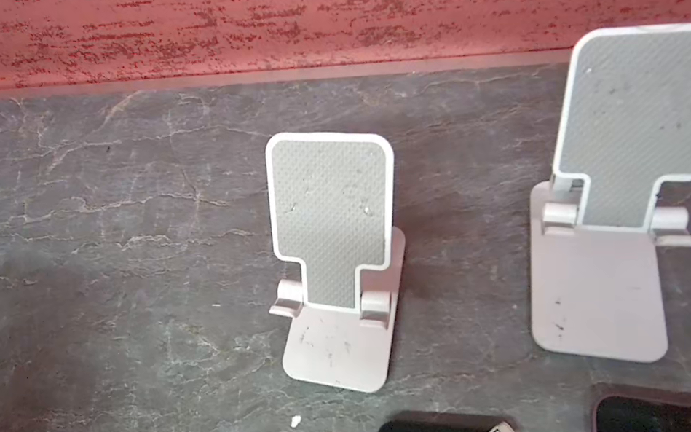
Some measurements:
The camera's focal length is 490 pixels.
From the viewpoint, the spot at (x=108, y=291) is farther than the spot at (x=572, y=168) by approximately 8.3 centimeters.
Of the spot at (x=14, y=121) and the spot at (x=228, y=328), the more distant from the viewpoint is the spot at (x=14, y=121).
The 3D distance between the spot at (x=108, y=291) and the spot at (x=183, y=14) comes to 24.8 centimeters.
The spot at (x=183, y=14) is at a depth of 45.3 centimeters.
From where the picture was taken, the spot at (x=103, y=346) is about 33.5 centimeters away.
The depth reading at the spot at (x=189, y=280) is 35.6 centimeters.
